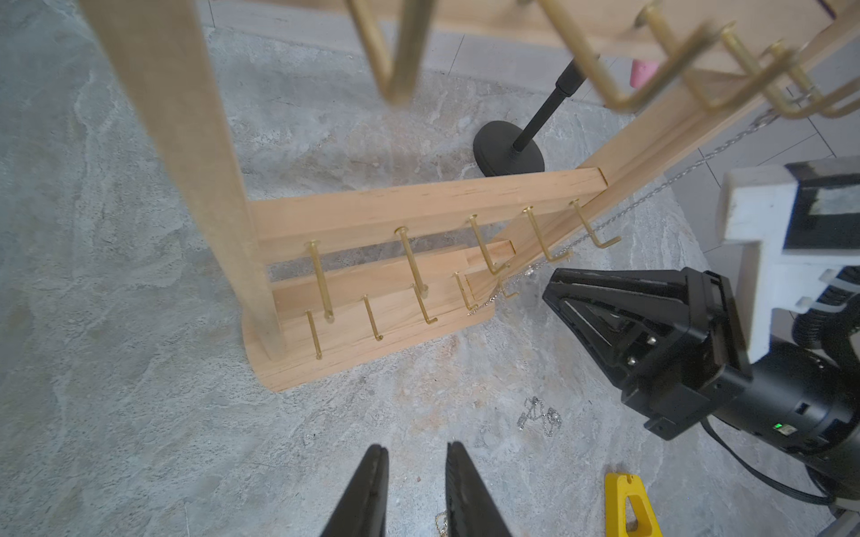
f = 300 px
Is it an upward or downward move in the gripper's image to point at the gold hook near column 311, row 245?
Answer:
up
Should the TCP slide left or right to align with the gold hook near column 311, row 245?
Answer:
left
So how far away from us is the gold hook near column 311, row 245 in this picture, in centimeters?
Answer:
11.8
